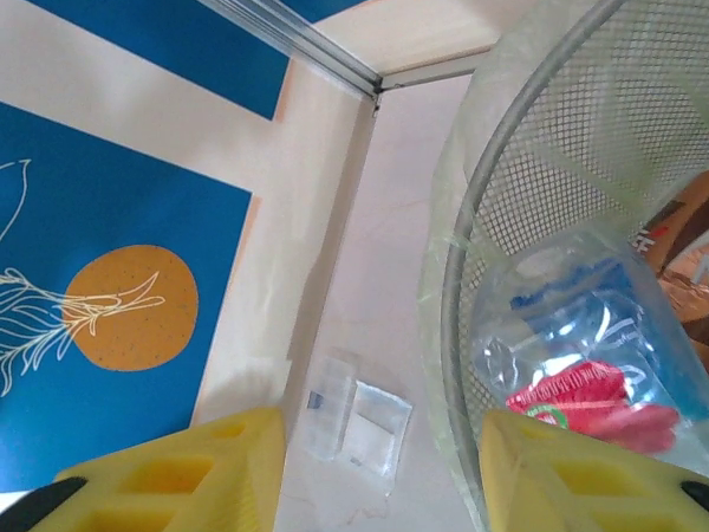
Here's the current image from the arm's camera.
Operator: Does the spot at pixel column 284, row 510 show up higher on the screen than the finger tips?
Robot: No.
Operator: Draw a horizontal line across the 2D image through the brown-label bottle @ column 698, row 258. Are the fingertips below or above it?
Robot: Below.
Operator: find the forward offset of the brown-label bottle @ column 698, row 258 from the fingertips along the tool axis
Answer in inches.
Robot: 3.8in.
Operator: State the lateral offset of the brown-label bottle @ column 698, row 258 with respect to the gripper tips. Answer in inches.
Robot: 5.0in right.
